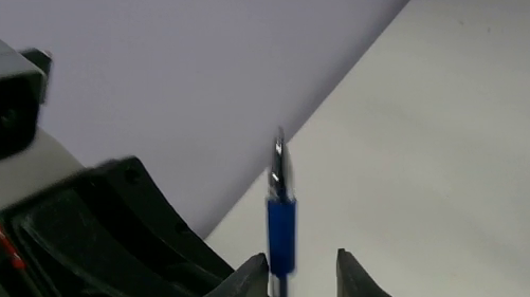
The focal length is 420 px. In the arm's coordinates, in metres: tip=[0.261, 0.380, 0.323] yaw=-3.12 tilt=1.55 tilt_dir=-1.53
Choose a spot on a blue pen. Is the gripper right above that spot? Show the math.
Blue pen: at (279, 189)
Where the gripper would land: (301, 262)
Gap right in the image: about 0.006 m (measured in the arm's xy plane; from this camera angle, the point appears left of the landing spot)
Gap up in the image: about 0.015 m
Image right, in the arm's axes = (cos(yaw), sin(yaw)) = (cos(-3.12), sin(-3.12)) = (-1.000, -0.022)
Image up, in the arm's axes = (-sin(yaw), cos(yaw)) = (0.022, -1.000)
Move = gap right * image right + gap up * image up = 0.006 * (-1.000, -0.022) + 0.015 * (0.022, -1.000) = (-0.006, -0.015) m
New position = tip + move = (0.261, 0.380) + (-0.006, -0.015) = (0.255, 0.365) m
Length of the move = sqrt((-0.006)^2 + (-0.015)^2) = 0.016 m
Lined up (within 0.02 m)? 0.016 < 0.02, so yes
